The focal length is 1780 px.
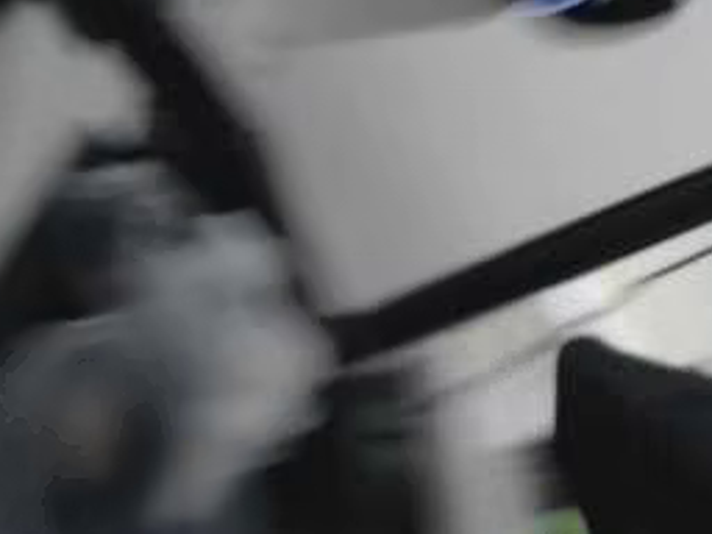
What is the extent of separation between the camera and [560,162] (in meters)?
0.84

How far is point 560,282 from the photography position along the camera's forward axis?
2.656ft

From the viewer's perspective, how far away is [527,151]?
841 millimetres

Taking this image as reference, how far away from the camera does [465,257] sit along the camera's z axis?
85.4cm

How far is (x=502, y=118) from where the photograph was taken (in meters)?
0.84

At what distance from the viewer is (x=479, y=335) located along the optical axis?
84.2 cm

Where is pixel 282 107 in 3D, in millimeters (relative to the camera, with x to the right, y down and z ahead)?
(-35, -77, 852)

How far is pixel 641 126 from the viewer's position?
0.82m

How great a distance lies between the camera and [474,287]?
823 millimetres

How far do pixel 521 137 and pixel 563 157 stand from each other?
22 mm

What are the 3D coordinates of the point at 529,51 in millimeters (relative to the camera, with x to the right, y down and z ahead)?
(81, -100, 828)

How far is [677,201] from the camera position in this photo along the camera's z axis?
802 millimetres

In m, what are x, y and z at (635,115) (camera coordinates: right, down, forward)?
(0.129, -0.070, 0.824)
